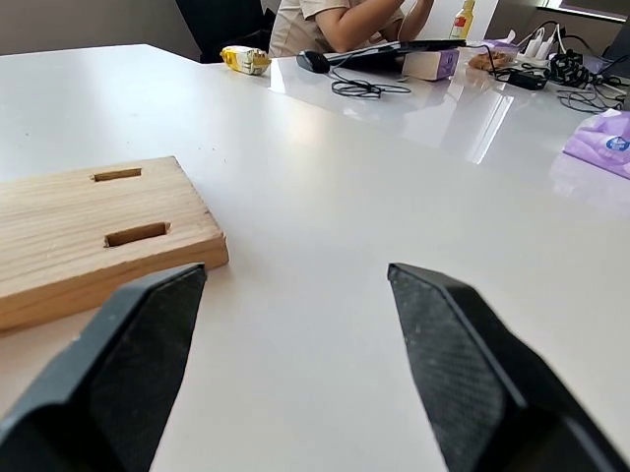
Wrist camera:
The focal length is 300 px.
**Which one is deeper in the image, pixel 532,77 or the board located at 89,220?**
pixel 532,77

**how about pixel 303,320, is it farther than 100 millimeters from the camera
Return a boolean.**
true

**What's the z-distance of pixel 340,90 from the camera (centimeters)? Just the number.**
60.4

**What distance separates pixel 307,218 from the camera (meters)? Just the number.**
0.270

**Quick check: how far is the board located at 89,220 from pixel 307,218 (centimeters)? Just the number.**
16.1

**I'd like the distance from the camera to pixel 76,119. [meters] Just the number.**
0.386

